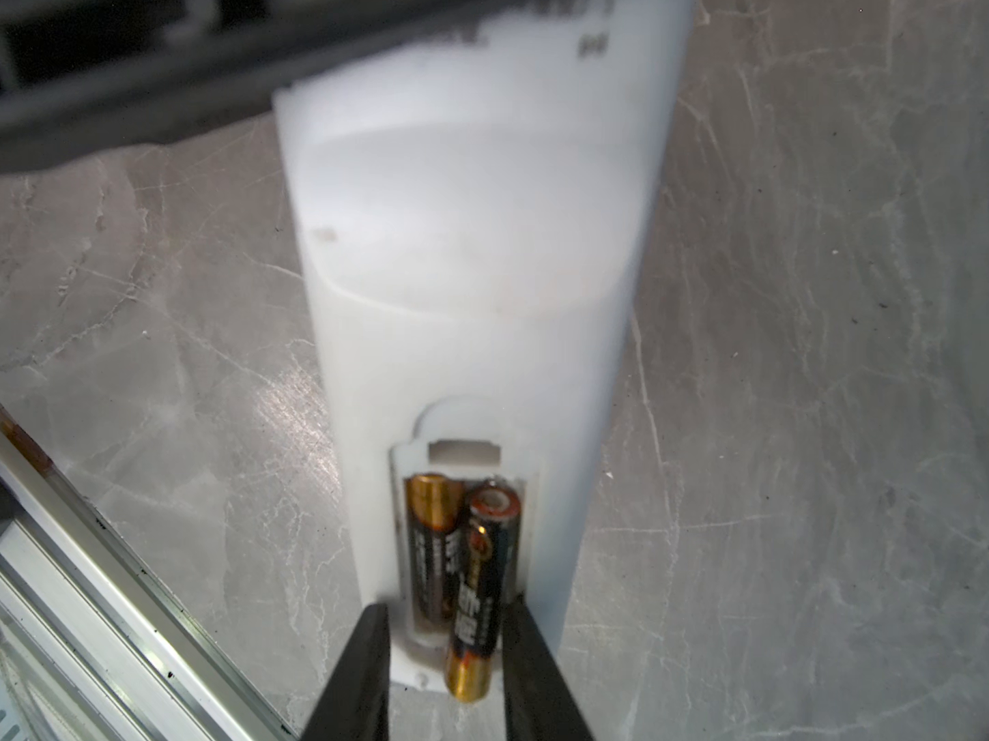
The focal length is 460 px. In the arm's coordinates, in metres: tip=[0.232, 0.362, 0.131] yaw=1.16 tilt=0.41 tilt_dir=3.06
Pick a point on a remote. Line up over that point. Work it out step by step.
Remote: at (474, 253)
Where the gripper would land: (448, 627)
Gap right in the image ≈ 0.008 m
Gap up in the image ≈ 0.067 m
Image right, in the arm's axes = (cos(yaw), sin(yaw)) = (cos(1.16), sin(1.16)) = (0.399, 0.917)
Image up, in the arm's axes = (-sin(yaw), cos(yaw)) = (-0.917, 0.399)
Move = gap right × image right + gap up × image up = 0.008 × (0.399, 0.917) + 0.067 × (-0.917, 0.399) = (-0.058, 0.034) m
New position = tip + move = (0.232, 0.362) + (-0.058, 0.034) = (0.174, 0.396) m
Distance to move = √((-0.058)² + 0.034²) = 0.067 m
Lined up already (within 0.02 m)? 0.067 ≥ 0.02, so no
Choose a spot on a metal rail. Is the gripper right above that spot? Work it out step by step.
Metal rail: at (48, 558)
Where the gripper would land: (448, 627)
Gap right in the image ≈ -0.234 m
Gap up in the image ≈ -0.058 m (measured parallel to the ground, though from here the point appears above the landing spot)
Image right, in the arm's axes = (cos(yaw), sin(yaw)) = (cos(1.16), sin(1.16)) = (0.399, 0.917)
Image up, in the arm's axes = (-sin(yaw), cos(yaw)) = (-0.917, 0.399)
Move = gap right × image right + gap up × image up = -0.234 × (0.399, 0.917) + (-0.058) × (-0.917, 0.399) = (-0.040, -0.238) m
New position = tip + move = (0.232, 0.362) + (-0.040, -0.238) = (0.192, 0.124) m
Distance to move = √((-0.040)² + (-0.238)²) = 0.241 m
Lined up (within 0.02 m)? 0.241 ≥ 0.02, so no
